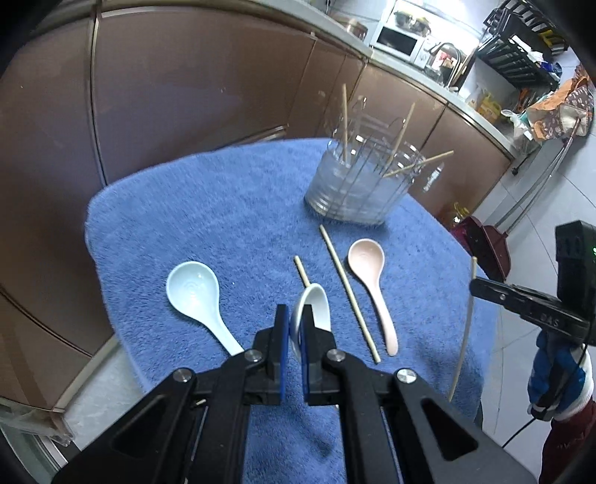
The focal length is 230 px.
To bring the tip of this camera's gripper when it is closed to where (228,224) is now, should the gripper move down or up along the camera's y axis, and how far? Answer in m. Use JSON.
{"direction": "up", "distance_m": 0.067}

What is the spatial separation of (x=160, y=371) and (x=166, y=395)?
14.1cm

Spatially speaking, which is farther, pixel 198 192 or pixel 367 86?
pixel 367 86

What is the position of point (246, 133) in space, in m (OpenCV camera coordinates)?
(-0.123, -0.297, 0.519)

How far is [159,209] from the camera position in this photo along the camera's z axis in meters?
0.26

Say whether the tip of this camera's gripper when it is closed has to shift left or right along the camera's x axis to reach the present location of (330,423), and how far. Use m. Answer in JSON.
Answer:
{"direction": "right", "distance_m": 0.033}

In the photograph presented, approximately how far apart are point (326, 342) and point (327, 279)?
18.2 centimetres

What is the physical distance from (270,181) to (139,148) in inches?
9.11

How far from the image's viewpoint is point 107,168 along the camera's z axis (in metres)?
0.24

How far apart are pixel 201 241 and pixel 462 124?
1221mm

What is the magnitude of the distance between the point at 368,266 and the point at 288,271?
104 millimetres

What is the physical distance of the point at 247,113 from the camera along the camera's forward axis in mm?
465

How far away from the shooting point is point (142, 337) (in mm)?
166

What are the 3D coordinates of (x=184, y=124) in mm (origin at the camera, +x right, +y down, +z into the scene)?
(-198, -228, 331)

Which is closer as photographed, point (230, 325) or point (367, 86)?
point (230, 325)

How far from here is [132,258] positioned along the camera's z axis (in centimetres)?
20.9

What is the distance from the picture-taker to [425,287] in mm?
312

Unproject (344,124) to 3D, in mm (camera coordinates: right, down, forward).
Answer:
(59, -152, 241)

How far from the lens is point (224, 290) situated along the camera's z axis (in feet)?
0.74

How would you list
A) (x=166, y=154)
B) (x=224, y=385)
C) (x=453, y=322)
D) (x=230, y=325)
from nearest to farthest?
(x=224, y=385)
(x=230, y=325)
(x=453, y=322)
(x=166, y=154)

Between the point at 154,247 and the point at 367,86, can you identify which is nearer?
the point at 154,247

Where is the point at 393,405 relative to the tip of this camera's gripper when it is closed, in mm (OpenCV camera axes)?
(33, 17, -72)

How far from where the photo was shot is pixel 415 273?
32.5 centimetres

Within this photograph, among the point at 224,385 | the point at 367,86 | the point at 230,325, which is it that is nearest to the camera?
the point at 224,385

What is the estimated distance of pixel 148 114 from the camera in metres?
0.25

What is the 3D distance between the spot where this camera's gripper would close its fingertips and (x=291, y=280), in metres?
0.12

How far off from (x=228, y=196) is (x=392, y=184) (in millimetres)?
230
